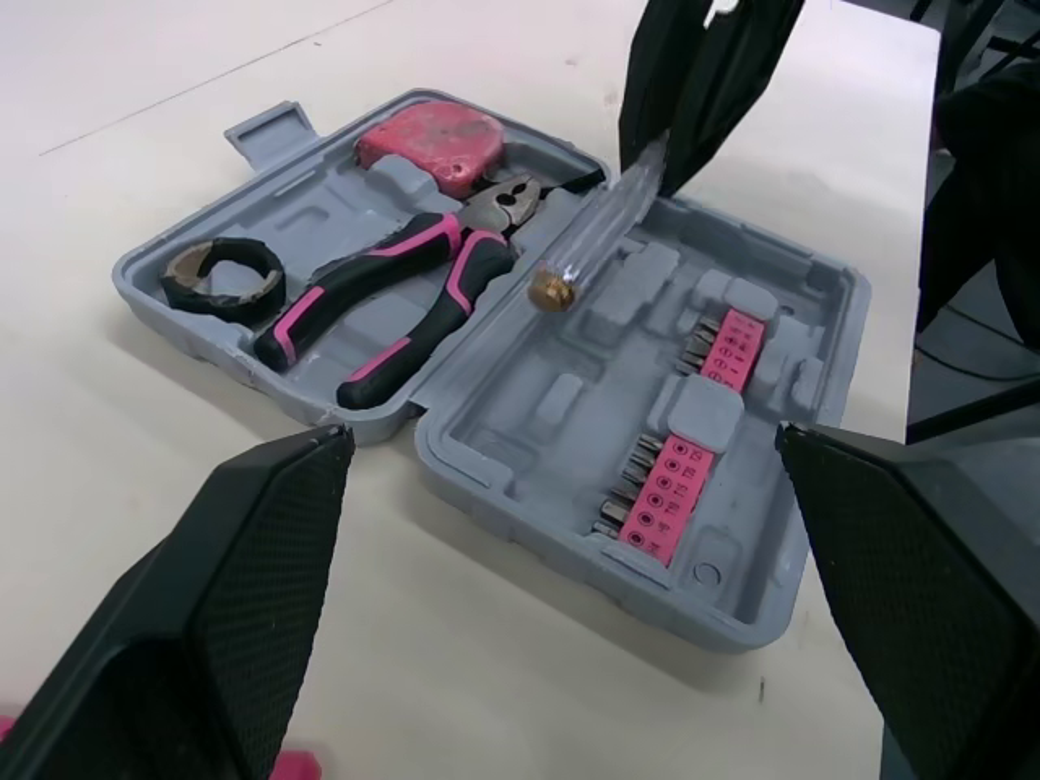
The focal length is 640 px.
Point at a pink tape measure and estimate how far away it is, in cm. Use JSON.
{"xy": [426, 134], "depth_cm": 31.3}
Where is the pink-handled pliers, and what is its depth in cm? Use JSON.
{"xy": [359, 281], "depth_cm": 24.5}
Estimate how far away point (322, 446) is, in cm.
8.9
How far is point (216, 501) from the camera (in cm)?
6.9
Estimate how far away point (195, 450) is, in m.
0.205
